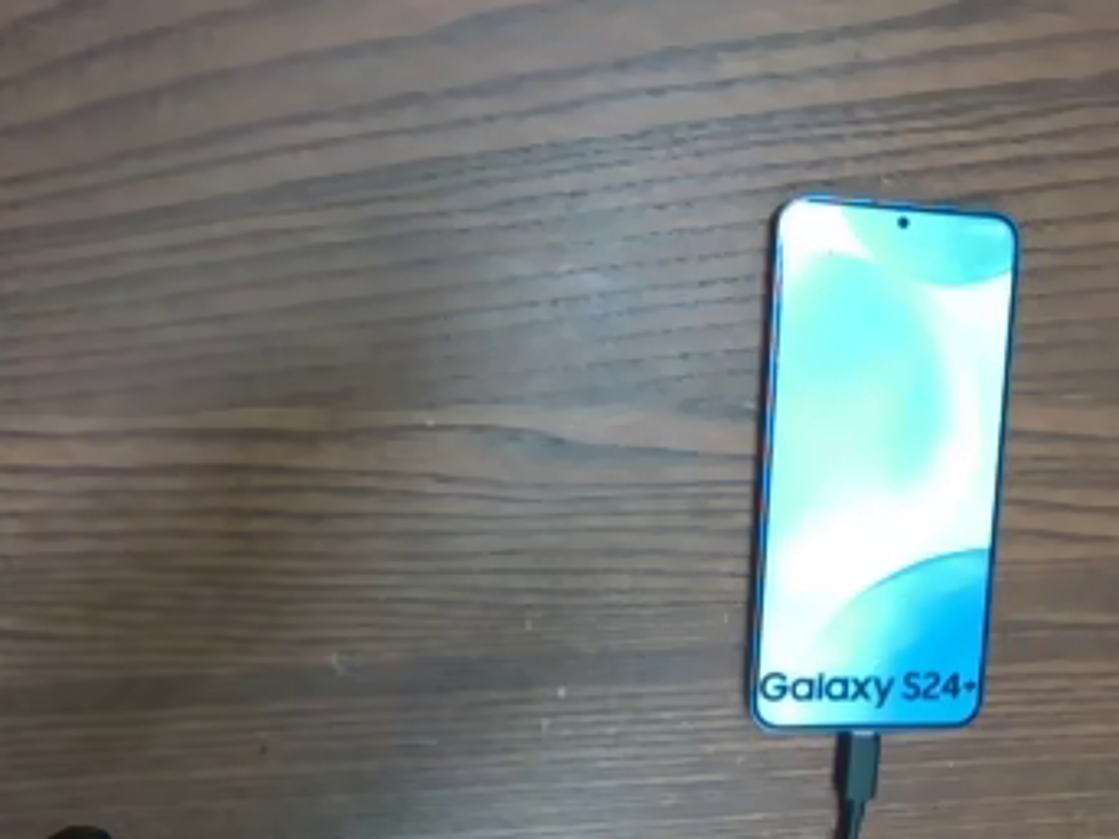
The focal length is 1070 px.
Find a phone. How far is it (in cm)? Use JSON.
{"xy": [895, 269], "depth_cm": 31.1}
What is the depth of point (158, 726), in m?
0.296
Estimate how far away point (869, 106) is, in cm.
31.2
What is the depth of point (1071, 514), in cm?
34.0
